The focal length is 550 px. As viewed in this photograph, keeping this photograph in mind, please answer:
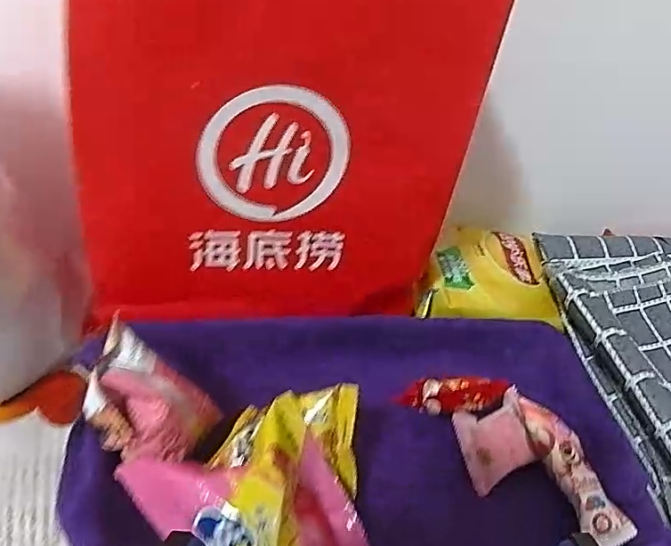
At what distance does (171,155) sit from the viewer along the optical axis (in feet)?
0.95

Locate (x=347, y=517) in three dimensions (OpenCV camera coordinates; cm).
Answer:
(0.5, 12.5, 26.2)

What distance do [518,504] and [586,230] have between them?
0.36 meters

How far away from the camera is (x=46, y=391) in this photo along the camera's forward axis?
0.34 meters

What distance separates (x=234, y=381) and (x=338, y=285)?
0.309 feet

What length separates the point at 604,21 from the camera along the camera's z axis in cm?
41.5

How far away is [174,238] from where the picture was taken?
32.2 centimetres

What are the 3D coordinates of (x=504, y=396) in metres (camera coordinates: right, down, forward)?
(0.116, 0.083, 0.356)

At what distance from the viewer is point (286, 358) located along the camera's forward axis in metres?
0.37

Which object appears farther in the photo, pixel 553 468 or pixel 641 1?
pixel 641 1

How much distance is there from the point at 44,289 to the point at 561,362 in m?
0.37

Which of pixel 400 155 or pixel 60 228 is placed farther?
pixel 60 228

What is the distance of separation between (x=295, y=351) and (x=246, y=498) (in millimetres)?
161

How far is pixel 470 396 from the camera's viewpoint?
0.33 meters

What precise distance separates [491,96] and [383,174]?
0.611ft

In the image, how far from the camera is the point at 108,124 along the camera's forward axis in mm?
267

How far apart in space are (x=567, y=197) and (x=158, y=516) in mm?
478

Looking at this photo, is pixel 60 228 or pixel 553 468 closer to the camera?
pixel 553 468

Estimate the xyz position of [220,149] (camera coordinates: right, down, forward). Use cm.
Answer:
(-6.3, -7.0, 29.4)

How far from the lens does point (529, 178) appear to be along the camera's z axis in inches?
19.79

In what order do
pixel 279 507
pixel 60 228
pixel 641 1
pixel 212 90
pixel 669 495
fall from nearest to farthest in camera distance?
pixel 279 507 → pixel 212 90 → pixel 669 495 → pixel 60 228 → pixel 641 1

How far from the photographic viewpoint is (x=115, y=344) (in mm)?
272

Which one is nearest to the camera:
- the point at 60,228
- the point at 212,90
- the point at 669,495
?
the point at 212,90
